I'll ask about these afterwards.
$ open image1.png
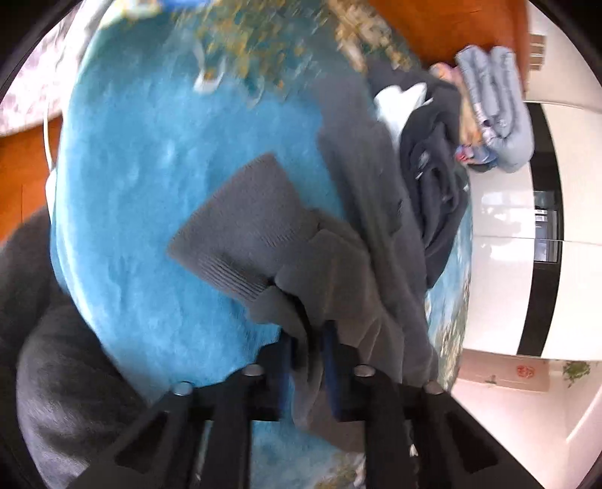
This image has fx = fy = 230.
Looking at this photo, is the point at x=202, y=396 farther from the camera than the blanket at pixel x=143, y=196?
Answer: no
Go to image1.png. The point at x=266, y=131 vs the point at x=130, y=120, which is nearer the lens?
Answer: the point at x=130, y=120
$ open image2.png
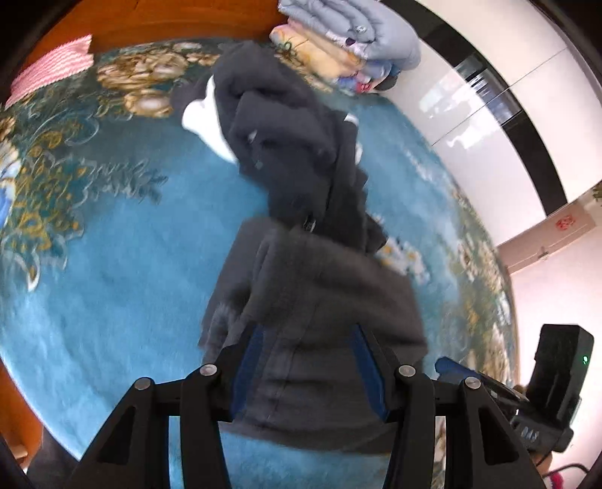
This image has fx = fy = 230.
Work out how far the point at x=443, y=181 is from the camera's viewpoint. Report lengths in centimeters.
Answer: It's roughly 91.0 centimeters from the lens.
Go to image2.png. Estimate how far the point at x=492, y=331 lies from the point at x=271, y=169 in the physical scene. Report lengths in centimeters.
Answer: My estimate is 86.5 centimeters.
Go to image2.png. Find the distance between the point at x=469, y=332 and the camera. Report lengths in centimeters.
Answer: Somewhere near 47.4 centimeters.
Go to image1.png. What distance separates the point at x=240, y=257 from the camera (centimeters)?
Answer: 11.3 centimeters or so.
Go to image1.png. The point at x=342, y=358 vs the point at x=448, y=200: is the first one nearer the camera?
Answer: yes
